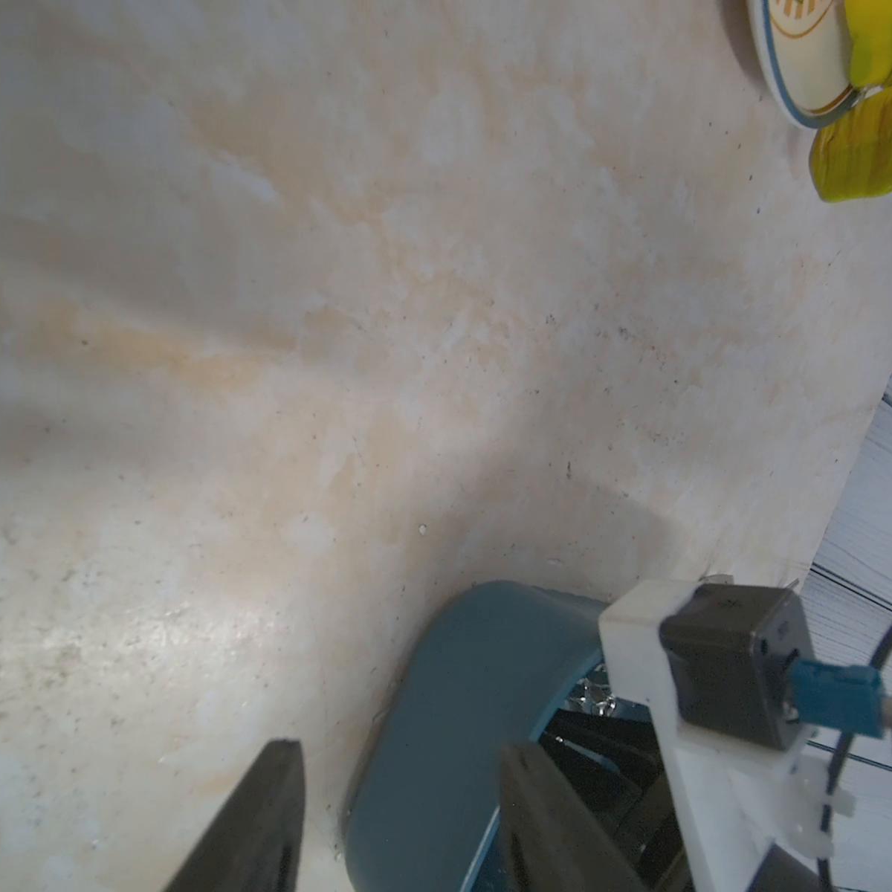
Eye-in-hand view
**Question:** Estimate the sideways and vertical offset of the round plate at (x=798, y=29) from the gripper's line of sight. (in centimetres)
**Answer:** The planar move that aligns the end effector with the round plate at (x=798, y=29) is 19.1 cm right and 15.2 cm up.

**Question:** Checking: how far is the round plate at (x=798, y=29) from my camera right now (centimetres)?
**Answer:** The round plate at (x=798, y=29) is at a depth of 22.9 cm.

